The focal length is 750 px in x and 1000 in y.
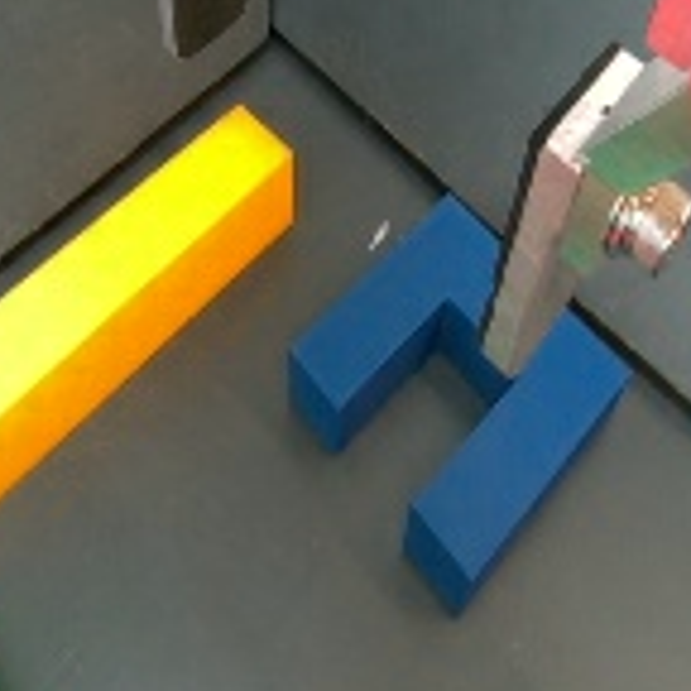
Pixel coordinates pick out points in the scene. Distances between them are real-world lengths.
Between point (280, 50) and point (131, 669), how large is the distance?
10.68 inches

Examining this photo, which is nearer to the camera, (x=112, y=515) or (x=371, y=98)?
(x=112, y=515)

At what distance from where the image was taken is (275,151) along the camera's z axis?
0.348m

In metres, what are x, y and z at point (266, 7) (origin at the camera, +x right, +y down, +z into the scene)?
(-0.046, -0.147, 0.427)

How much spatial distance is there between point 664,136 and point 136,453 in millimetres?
259

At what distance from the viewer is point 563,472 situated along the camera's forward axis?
0.314 m

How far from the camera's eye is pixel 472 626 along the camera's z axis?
0.296 metres

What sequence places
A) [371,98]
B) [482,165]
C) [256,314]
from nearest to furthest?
1. [256,314]
2. [482,165]
3. [371,98]

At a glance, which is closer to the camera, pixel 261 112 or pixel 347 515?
pixel 347 515

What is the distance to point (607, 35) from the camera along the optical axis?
0.348 m

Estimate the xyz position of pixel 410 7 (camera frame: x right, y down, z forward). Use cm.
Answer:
(3.4, -13.4, 39.2)

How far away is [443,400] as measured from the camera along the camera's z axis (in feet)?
1.111

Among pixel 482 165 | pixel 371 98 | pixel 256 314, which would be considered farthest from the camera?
pixel 371 98

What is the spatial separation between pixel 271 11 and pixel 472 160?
142 millimetres

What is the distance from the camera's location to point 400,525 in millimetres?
312

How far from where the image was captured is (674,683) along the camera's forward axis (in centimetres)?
29.1

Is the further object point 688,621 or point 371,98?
point 371,98

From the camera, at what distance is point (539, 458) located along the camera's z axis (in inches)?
11.61

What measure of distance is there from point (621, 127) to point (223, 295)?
0.883 feet

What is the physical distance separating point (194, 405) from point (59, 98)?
137 mm

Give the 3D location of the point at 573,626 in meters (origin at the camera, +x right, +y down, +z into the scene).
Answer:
(0.087, 0.081, 0.299)

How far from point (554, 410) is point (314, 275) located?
0.123 meters

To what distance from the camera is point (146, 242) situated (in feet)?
1.051
